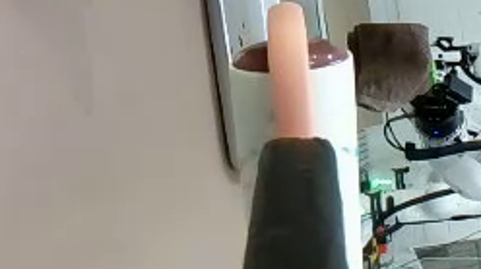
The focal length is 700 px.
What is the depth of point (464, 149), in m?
1.164
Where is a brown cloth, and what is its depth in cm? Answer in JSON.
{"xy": [390, 53], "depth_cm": 99.0}
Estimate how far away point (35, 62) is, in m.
0.508
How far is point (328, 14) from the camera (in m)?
2.405
